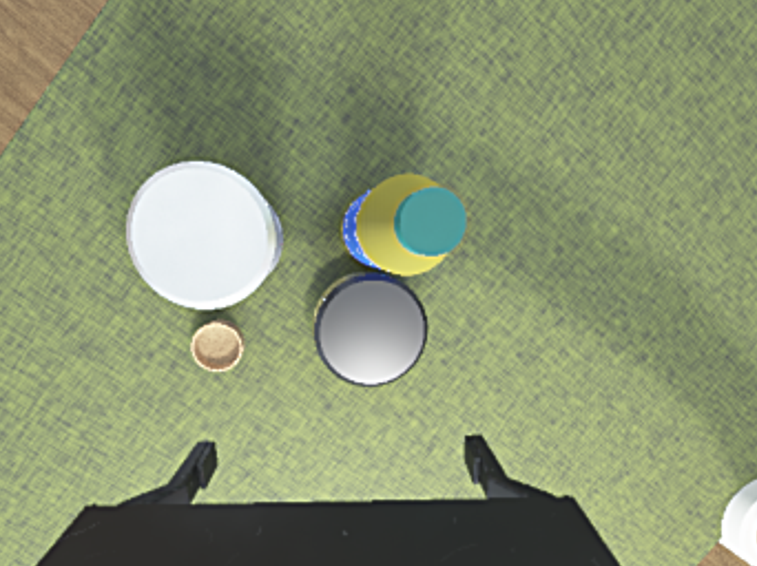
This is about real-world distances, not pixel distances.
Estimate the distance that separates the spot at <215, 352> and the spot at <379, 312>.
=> roughly 131 millimeters
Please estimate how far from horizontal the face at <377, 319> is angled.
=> roughly 0°
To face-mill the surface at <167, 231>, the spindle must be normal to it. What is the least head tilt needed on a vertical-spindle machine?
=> roughly 0°
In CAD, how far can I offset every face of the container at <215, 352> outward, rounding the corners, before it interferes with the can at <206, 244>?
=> roughly 26 millimeters
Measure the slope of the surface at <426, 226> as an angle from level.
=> roughly 0°
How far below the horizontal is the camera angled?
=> roughly 78°
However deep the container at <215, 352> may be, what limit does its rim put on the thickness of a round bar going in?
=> roughly 34 millimeters
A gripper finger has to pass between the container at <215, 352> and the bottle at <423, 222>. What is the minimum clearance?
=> roughly 104 millimeters
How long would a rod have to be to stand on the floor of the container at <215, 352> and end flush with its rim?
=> roughly 14 millimeters
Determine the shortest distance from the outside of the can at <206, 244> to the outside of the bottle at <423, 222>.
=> roughly 44 millimeters
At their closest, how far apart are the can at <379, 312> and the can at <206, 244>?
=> roughly 42 millimeters
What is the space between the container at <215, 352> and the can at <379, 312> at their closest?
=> roughly 54 millimeters
